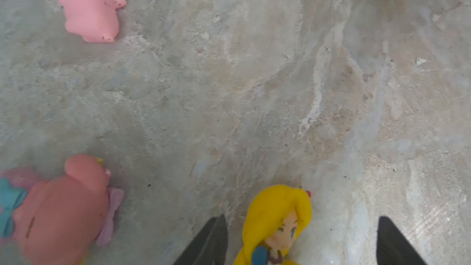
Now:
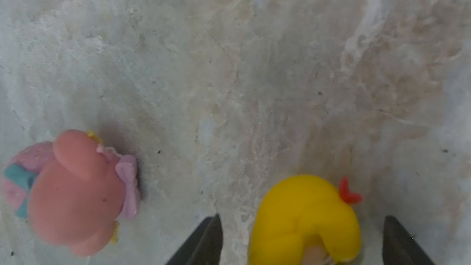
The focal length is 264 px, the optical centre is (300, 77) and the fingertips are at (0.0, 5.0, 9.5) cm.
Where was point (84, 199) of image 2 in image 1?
[89, 210]
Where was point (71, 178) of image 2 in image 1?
[84, 189]
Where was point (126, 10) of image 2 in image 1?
[156, 79]
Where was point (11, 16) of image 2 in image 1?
[12, 59]
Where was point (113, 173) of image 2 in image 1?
[107, 197]
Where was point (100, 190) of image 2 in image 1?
[101, 205]
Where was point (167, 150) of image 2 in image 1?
[158, 183]
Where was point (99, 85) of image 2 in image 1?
[101, 128]
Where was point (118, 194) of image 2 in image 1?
[104, 217]
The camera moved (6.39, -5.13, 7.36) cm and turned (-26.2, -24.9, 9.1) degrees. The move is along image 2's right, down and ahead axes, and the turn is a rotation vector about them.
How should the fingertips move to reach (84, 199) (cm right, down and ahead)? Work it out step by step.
In image 1: (89, 210)
Lens distortion: small
Without the rotation = (89, 210) rotated by (26.2, 24.9, -9.1) degrees = (256, 83)
Disparity in x = 256 − 84 = 172 px
Pixels from centre = 256 − 300 = -44 px
Depth = (focal length × move right − pixels from centre × move ahead) ÷ disparity = (264 × 6.39 − (-44) × 7.36) ÷ 172 = (1686.96 − (-323.84)) ÷ 172 = 2010.8 ÷ 172 = 11.7 cm
Right of the camera ≈ -9.6 cm
Down from the camera ≈ 5.1 cm
From the fingertips = (right, down, depth) − fingertips = (-9.6, 5.1, 11.7) − (0.0, 5.0, 9.5) = (-9.6, 0.1, 2.2) cm
Between the fingers? no
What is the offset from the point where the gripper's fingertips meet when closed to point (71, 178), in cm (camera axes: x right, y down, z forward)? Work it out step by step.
In image 1: (84, 189)
Lens distortion: small
Without the rotation = (84, 189) rotated by (26.2, 24.9, -9.1) degrees = (248, 69)
Disparity in x = 248 − 71 = 177 px
Pixels from centre = 248 − 300 = -52 px
Depth = (focal length × move right − pixels from centre × move ahead) ÷ disparity = (264 × 6.39 − (-52) × 7.36) ÷ 177 = (1686.96 − (-382.72)) ÷ 177 = 2069.68 ÷ 177 = 11.7 cm
Right of the camera ≈ -10.2 cm
Down from the camera ≈ 4.2 cm
From the fingertips = (right, down, depth) − fingertips = (-10.2, 4.2, 11.7) − (0.0, 5.0, 9.5) = (-10.2, -0.8, 2.2) cm
Between the fingers? no
